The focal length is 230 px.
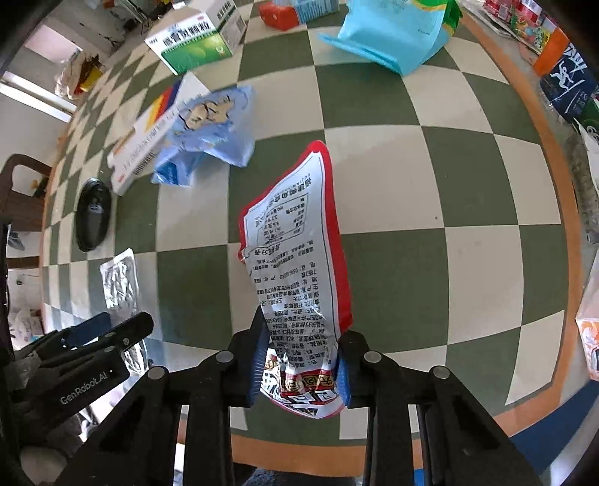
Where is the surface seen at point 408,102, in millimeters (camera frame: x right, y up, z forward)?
(88, 120, 137)

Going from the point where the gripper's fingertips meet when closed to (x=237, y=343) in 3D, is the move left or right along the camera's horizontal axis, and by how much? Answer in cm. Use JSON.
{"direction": "left", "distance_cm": 2.6}

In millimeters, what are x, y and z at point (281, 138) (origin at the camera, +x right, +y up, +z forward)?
(-12, 86, 156)

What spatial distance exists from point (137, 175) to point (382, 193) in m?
0.229

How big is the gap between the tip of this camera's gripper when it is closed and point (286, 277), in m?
0.038

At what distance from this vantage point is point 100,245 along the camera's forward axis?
19.5 centimetres

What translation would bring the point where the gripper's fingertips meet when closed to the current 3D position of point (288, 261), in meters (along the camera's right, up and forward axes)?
(-0.005, 0.033, -0.026)

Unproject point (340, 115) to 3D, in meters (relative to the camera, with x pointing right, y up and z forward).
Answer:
(0.032, 0.104, 0.148)

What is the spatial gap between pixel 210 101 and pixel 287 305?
0.548 feet

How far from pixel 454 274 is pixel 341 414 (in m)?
0.122

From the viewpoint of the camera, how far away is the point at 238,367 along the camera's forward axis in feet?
0.243

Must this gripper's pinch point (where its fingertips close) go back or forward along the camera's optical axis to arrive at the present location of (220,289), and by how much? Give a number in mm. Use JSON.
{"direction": "forward", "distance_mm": 27}

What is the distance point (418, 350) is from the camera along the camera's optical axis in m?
0.126

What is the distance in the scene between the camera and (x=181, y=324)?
0.162 m

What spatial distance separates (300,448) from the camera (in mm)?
135

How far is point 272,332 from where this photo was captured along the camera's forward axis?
0.105 meters

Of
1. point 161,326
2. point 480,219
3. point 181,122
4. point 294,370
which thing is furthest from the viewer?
point 161,326

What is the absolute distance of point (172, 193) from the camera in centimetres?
17.3

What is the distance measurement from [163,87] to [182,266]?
0.238 m

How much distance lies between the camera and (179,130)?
0.141 meters

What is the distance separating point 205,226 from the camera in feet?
0.534

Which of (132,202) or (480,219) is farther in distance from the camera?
(132,202)

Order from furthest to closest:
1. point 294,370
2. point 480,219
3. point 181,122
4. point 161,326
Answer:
1. point 161,326
2. point 181,122
3. point 480,219
4. point 294,370

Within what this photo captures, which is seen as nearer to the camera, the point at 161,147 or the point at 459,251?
the point at 459,251

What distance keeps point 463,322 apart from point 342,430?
0.115 m

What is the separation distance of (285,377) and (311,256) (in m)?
0.060
